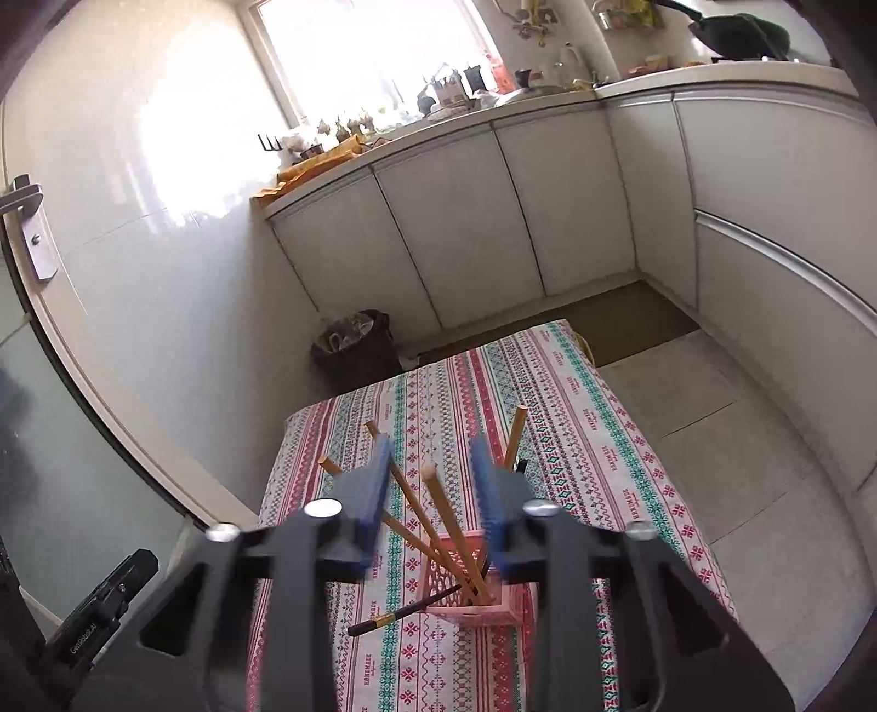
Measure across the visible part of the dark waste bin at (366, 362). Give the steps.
True size ≈ 25.6 cm
Edge pixels: (317, 363), (392, 338)
Apparent size = √((392 - 317)² + (363 - 338)²) = 79 px
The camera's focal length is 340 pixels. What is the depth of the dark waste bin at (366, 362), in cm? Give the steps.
Depth = focal length × true size / apparent size = 340 × 25.6 / 79 = 110.2 cm
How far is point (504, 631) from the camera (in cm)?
25.1
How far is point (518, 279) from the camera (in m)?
1.146
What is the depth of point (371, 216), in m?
1.008
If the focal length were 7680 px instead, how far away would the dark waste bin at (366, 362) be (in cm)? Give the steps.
Depth = focal length × true size / apparent size = 7680 × 25.6 / 79 = 2488.7 cm
